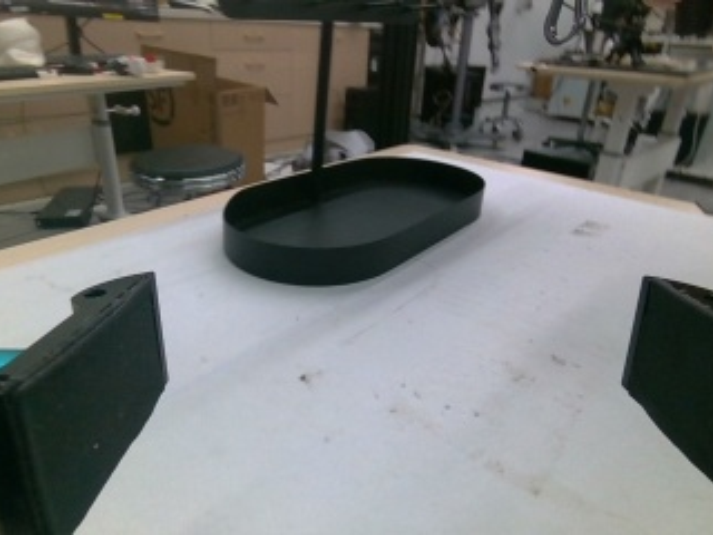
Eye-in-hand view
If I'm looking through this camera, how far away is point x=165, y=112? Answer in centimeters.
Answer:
229.9 cm
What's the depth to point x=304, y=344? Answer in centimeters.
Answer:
28.4 cm
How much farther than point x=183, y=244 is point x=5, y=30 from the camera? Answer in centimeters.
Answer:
102.0 cm
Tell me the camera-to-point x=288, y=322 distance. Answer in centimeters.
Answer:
30.4 cm
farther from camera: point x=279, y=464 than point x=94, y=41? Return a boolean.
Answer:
false
